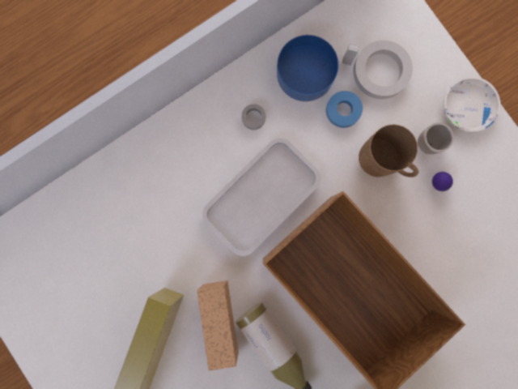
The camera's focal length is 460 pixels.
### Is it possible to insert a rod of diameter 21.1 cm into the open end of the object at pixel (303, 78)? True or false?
false

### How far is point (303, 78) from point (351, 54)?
10.7 cm

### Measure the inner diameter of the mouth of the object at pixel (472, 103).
10.4 cm

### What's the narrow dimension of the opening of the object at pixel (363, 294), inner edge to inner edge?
17.7 cm

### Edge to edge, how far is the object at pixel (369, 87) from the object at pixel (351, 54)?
0.6 cm

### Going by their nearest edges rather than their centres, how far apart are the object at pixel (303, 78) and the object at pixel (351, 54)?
1.7 cm

